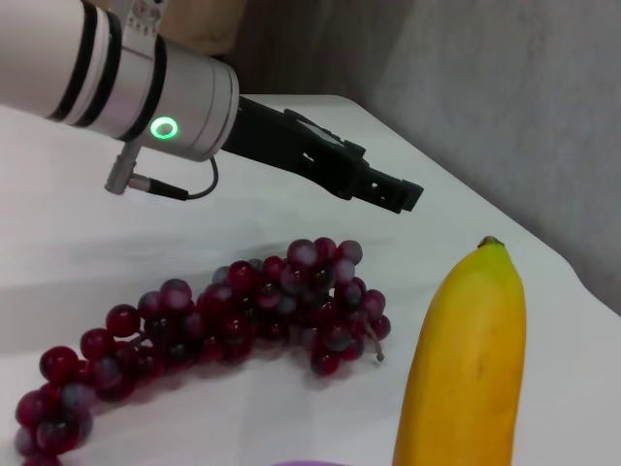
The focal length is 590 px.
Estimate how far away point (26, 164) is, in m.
0.52
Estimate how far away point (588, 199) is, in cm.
58.4
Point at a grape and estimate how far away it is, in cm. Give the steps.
Location: (123, 317)
Opposite edges: (123, 305), (123, 337)
Size in the image = 337 - 305 = 32 px
True size ≈ 1.8 cm
Depth = focal length × true size / size in the image = 590 × 1.8 / 32 = 33.2 cm
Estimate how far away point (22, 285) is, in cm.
39.5
